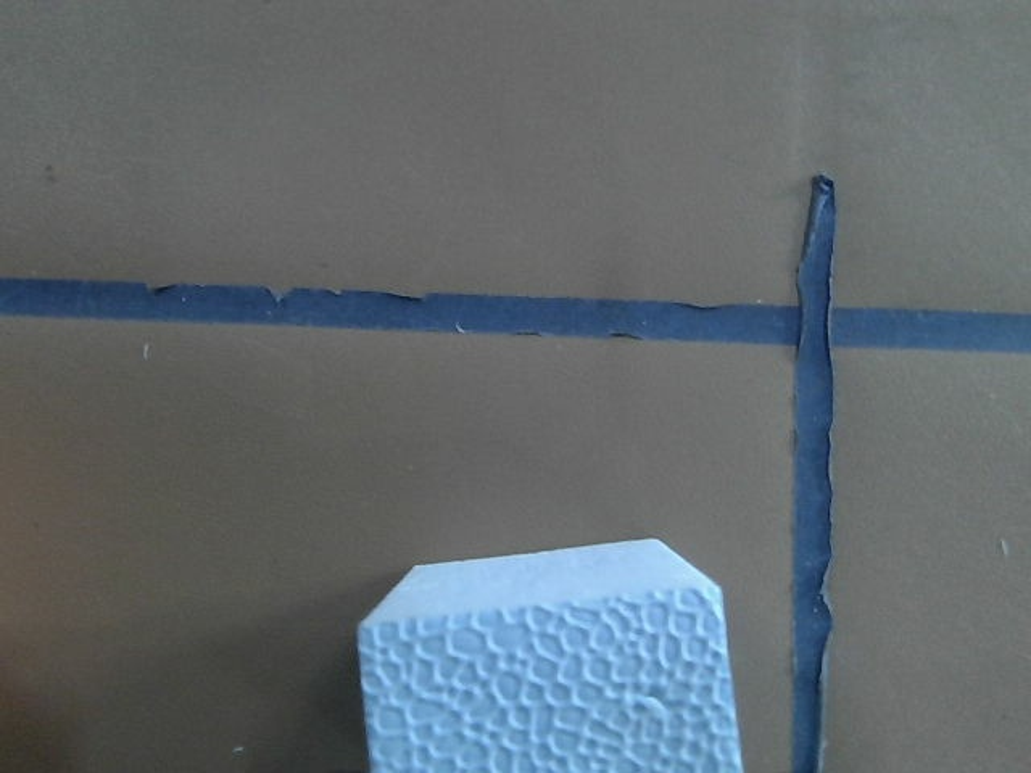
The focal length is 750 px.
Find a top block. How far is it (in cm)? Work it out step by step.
Location: (577, 659)
Opposite edges: (361, 656), (727, 656)
Span in the image = 727 - 361 = 366 px
Real span ≈ 5.8 cm
Depth = focal length · real span / span in the image = 750 · 5.8 / 366 = 11.9 cm
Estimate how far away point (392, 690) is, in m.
0.118
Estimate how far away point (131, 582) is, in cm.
18.3
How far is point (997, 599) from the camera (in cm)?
18.1
